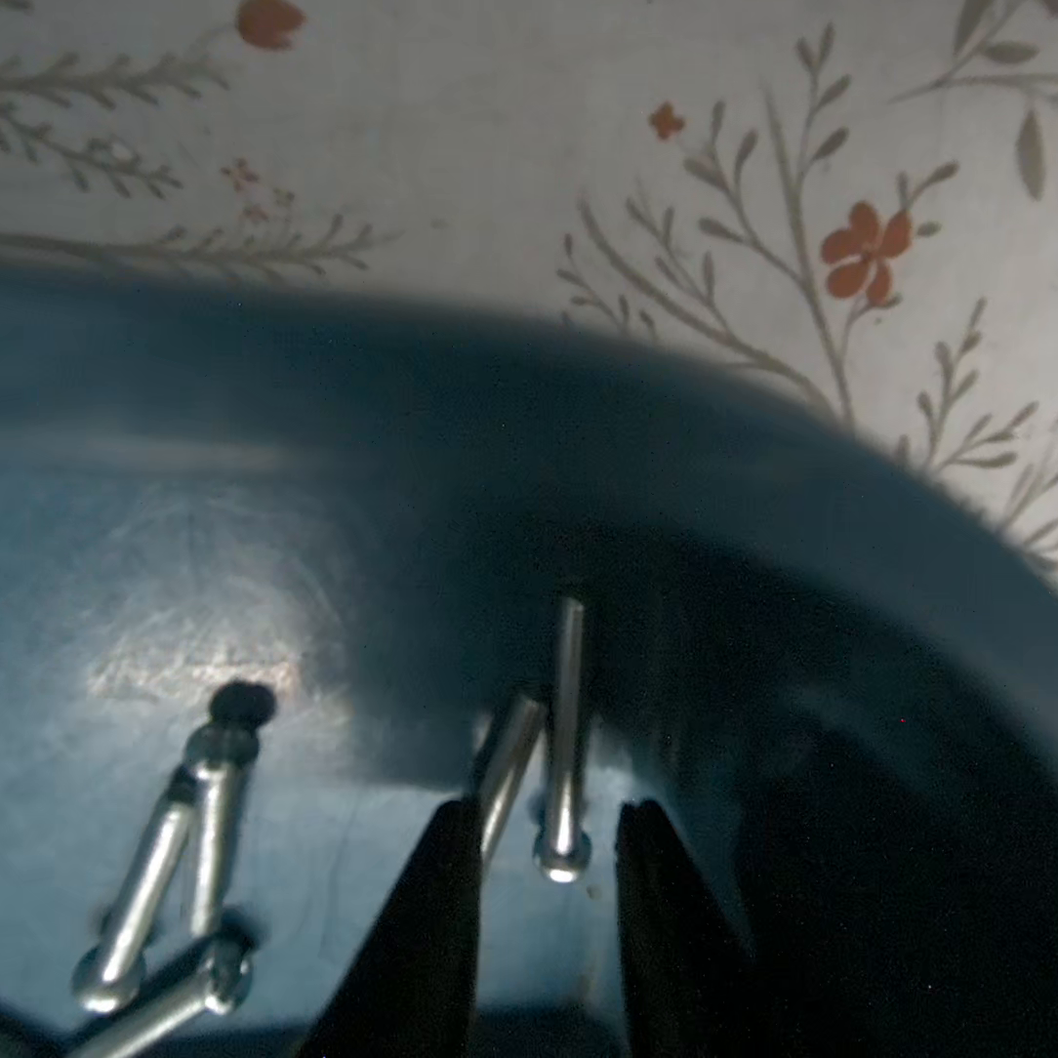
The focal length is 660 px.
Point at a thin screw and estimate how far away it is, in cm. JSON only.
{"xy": [562, 852], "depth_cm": 10.2}
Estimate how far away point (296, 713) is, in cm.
9.4
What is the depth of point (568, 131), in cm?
8.4
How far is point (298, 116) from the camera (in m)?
0.081
